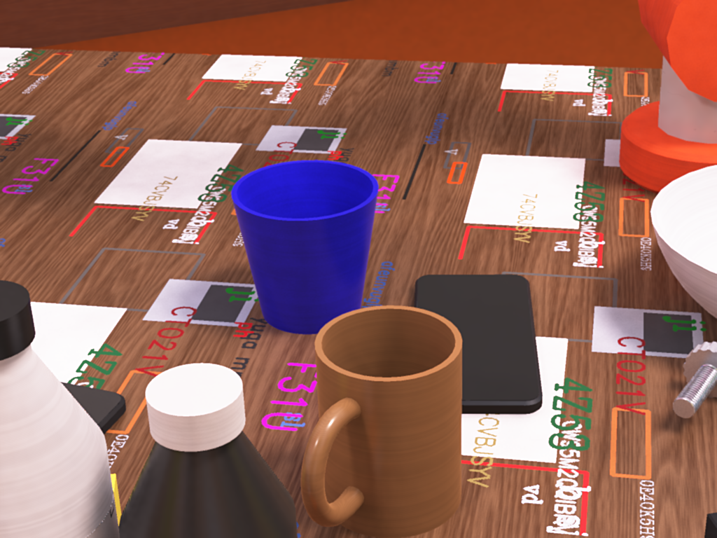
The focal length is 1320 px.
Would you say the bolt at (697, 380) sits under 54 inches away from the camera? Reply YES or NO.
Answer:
YES
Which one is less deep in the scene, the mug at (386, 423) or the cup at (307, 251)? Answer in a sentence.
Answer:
The mug is nearer.
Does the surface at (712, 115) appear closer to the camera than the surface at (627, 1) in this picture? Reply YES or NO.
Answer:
YES
